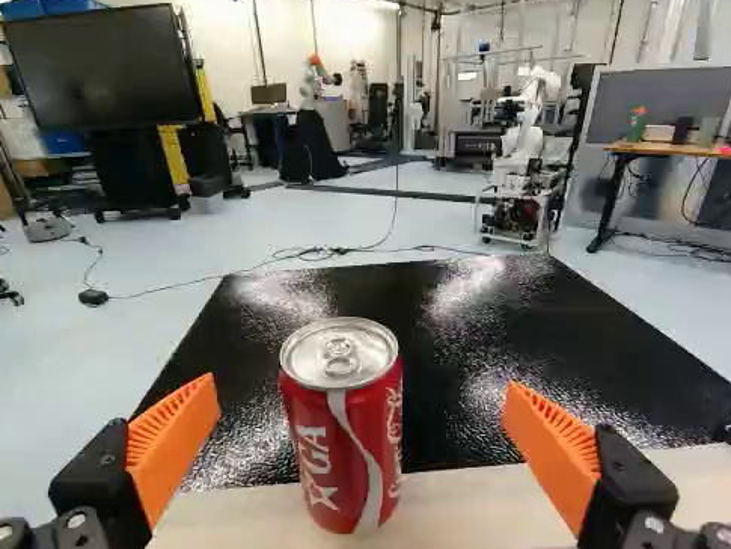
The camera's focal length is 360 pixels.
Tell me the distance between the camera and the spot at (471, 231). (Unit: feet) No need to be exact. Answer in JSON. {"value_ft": 10}
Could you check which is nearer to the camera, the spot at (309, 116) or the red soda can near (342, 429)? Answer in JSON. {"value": "red soda can near (342, 429)"}
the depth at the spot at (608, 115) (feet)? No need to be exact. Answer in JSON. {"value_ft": 9}
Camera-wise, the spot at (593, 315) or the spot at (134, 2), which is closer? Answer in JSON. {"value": "spot at (593, 315)"}
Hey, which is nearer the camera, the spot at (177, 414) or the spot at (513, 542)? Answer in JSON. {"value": "spot at (177, 414)"}
